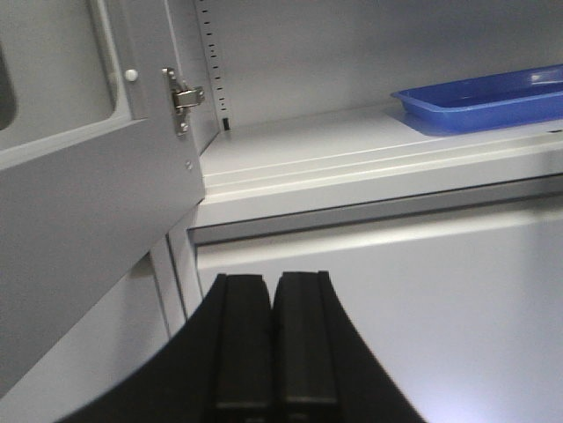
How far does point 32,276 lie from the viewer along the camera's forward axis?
20.2 cm

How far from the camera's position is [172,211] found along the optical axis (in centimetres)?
36.8

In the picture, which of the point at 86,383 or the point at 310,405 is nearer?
the point at 310,405

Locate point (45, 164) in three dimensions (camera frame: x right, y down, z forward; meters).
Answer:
(-0.113, -0.013, 0.219)

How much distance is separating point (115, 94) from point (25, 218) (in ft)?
0.491

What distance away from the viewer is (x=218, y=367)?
0.078 m

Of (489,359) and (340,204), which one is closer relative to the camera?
(340,204)

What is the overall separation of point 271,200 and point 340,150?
14.0cm

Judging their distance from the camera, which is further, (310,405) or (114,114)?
(114,114)

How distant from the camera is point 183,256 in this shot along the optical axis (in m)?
0.452

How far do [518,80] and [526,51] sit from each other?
0.154 m

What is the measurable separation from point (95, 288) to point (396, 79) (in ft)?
2.377

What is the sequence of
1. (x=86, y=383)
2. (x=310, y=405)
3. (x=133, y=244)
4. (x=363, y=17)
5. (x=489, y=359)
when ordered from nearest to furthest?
(x=310, y=405), (x=133, y=244), (x=86, y=383), (x=489, y=359), (x=363, y=17)

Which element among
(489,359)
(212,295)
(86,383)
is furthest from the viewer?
(489,359)

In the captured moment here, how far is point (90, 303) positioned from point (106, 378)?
24.2 cm

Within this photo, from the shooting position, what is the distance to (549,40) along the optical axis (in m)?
0.808

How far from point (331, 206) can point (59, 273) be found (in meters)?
0.279

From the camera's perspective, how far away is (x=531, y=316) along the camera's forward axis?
0.465 meters

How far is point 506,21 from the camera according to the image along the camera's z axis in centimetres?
80.0

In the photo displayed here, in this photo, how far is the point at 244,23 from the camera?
2.634ft

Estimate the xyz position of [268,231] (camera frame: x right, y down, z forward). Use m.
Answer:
(-0.003, 0.042, 0.452)

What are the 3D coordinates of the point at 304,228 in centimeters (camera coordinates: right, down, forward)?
(3.5, 3.9, 45.2)

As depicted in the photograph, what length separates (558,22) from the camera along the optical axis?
800 mm
